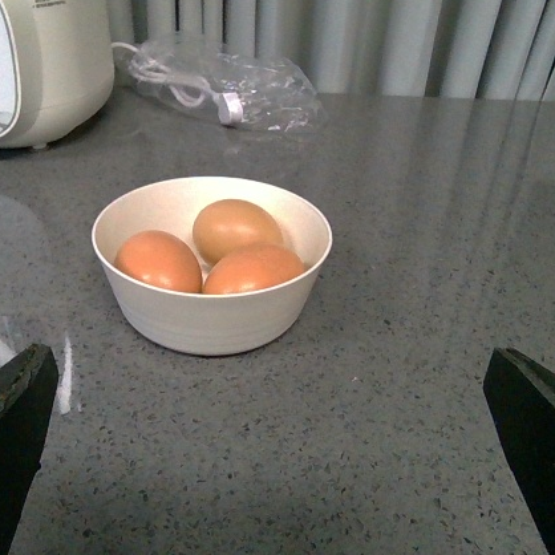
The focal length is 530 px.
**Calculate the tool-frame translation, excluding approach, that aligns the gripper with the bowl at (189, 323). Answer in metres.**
0.02 meters left; 0.08 meters down

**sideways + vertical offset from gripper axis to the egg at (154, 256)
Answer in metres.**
0.04 meters left; 0.06 meters down

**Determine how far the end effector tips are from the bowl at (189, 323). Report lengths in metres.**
~0.14 meters

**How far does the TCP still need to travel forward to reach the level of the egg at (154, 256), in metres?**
~0.14 meters

